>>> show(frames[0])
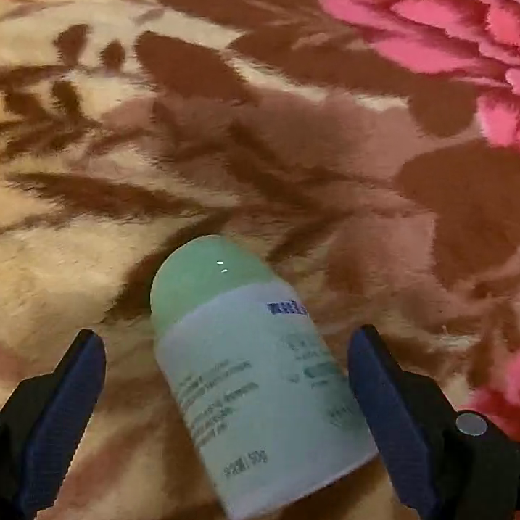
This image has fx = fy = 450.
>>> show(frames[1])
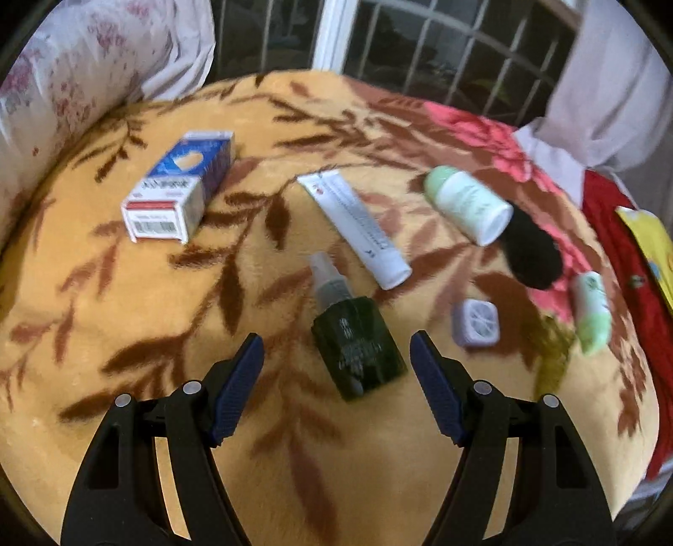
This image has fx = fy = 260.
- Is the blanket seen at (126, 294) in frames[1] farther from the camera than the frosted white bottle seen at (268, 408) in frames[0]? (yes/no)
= yes
